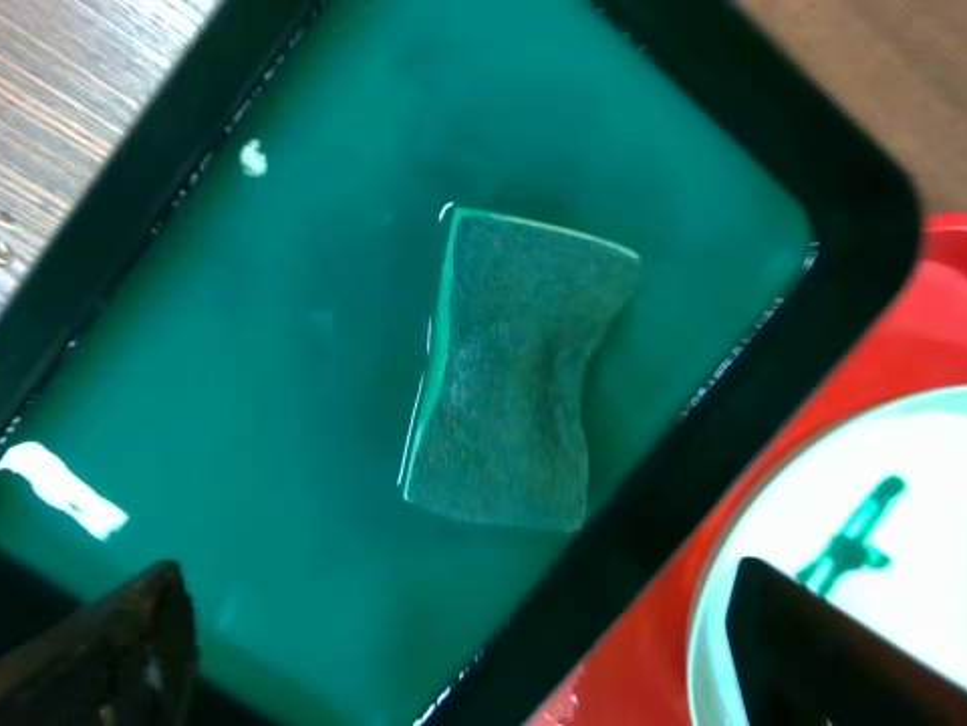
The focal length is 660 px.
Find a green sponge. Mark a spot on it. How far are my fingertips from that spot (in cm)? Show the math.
Where the fingertips would meet: at (457, 596), depth ≈ 9.5 cm
Green sponge: at (538, 281), depth ≈ 20.9 cm
Forward = object depth - fingertip depth = 20.9 - 9.5 = 11.4 cm
Right of the fingertips ≈ 2.5 cm
Down from the fingertips ≈ -6.0 cm
Straight-line distance = sqrt(forward^2 + right^2 + down^2) = sqrt(11.4^2 + 2.5^2 + (-6.0)^2) = 13.1 cm
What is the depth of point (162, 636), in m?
0.086
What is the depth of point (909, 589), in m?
0.243
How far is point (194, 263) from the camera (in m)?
0.201
